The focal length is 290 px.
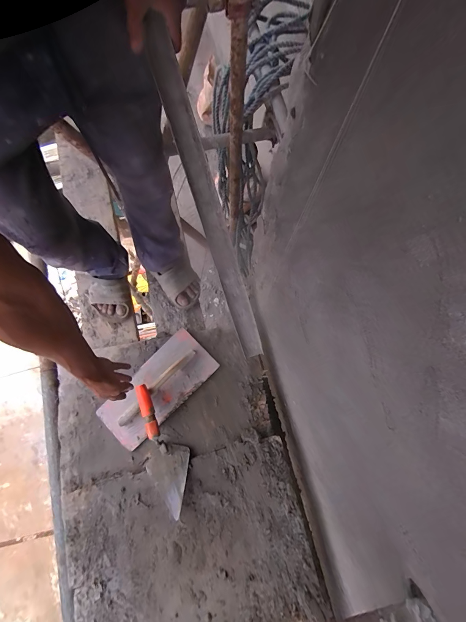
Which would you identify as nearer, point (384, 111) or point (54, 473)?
point (384, 111)

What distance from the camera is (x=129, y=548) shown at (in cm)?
67.7

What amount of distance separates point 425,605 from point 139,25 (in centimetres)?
86.1

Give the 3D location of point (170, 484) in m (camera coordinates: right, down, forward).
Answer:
(-0.155, 0.430, 0.705)

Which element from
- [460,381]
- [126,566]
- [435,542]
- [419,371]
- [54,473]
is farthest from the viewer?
[54,473]

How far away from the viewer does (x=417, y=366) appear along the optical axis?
11.62 inches

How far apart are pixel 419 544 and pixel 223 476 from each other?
475 mm

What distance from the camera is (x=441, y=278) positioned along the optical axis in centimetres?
24.5

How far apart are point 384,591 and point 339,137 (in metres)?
0.712

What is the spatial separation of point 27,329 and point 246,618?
0.797 m

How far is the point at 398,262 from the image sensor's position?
0.291m

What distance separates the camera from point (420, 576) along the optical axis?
0.377 meters

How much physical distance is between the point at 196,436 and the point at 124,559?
0.313 m

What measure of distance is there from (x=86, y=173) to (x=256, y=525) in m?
1.197

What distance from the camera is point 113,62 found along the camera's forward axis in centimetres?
40.8

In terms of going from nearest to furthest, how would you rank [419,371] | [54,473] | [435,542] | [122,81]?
[419,371] < [435,542] < [122,81] < [54,473]

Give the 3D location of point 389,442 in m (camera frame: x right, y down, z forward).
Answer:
(0.203, 0.170, 0.374)

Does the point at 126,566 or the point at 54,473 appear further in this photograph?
the point at 54,473

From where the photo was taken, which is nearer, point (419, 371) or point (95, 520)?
point (419, 371)

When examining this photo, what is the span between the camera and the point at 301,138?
42.5cm

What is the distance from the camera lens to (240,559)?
0.687m

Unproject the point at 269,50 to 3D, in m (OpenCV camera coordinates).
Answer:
(0.134, -0.952, 1.075)

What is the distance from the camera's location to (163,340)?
848 mm
